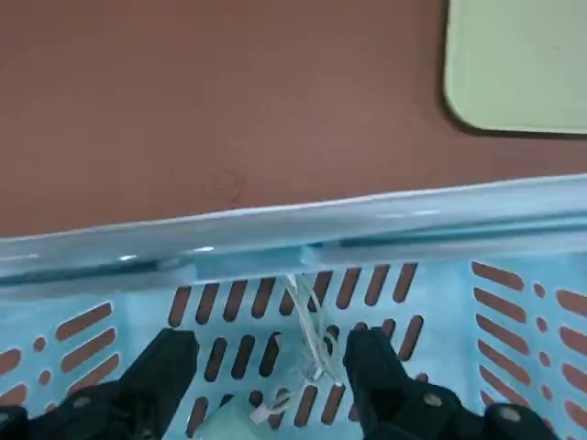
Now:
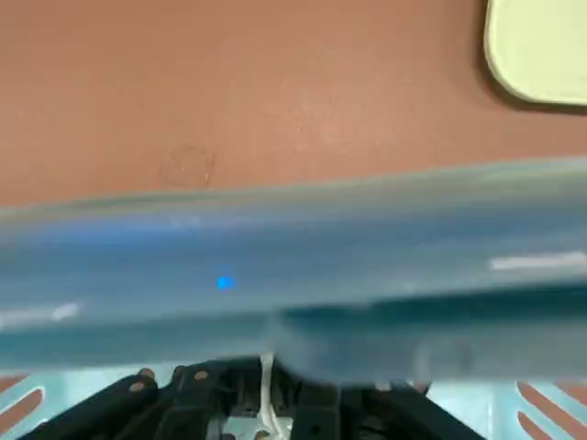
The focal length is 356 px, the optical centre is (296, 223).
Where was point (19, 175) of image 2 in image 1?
[96, 194]
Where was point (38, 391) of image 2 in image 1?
[116, 355]
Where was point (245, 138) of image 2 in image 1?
[265, 162]
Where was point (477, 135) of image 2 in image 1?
[441, 155]
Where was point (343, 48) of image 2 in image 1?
[338, 93]
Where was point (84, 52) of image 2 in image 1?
[145, 101]
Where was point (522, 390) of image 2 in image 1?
[480, 347]
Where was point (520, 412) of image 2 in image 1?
[480, 365]
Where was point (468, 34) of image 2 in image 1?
[431, 80]
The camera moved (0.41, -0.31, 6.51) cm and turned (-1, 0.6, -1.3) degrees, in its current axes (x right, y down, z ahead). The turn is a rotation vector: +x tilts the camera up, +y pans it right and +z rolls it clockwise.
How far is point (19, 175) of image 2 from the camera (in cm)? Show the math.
Match in image 1: (96, 194)
Lens distortion: small
Corrected for the turn = (96, 194) rotated by (1, -0.6, 1.3) degrees = (92, 183)
Parallax in x = 92 - 19 = 73 px
Pixels from centre = 92 - 296 = -204 px
Depth = (focal length * move right - pixels from centre * move ahead) / parallax = (356 * 0.41 - (-204) * 6.51) / 73 = (145.96 - (-1328.04)) / 73 = 1474 / 73 = 20.2 cm
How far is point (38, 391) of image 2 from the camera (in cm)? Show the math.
Match in image 1: (116, 355)
Lens distortion: small
Corrected for the turn = (116, 355) rotated by (1, -0.6, 1.3) degrees = (110, 345)
Parallax in x = 110 - 38 = 72 px
Pixels from centre = 110 - 296 = -186 px
Depth = (focal length * move right - pixels from centre * move ahead) / parallax = (356 * 0.41 - (-186) * 6.51) / 72 = (145.96 - (-1210.86)) / 72 = 1356.82 / 72 = 18.8 cm
